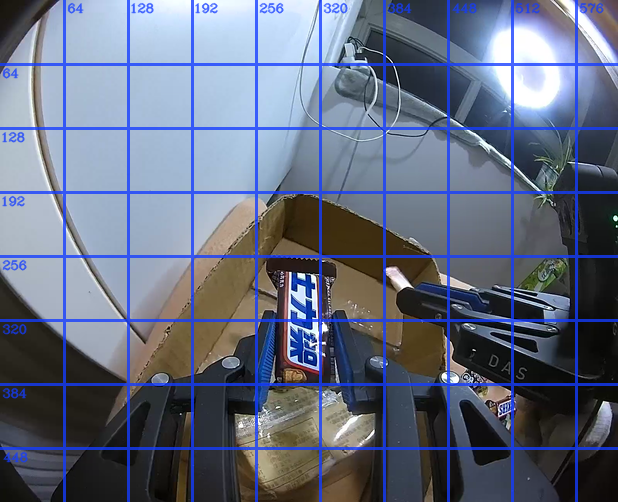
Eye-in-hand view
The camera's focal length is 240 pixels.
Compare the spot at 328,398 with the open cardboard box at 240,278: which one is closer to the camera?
The spot at 328,398.

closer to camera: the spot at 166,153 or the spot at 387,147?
The spot at 166,153, by the look of it.

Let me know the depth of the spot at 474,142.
It's 479 mm away.

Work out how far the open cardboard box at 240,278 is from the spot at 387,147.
Close to 577 mm.

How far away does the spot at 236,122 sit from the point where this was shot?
Somewhere near 208 mm.

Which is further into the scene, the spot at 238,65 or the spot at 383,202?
The spot at 383,202 is the farther one.

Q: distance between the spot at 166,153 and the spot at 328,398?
approx 190 mm

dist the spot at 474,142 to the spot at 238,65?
approx 642 mm

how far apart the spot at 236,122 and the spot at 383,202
Straight line: 579 mm.

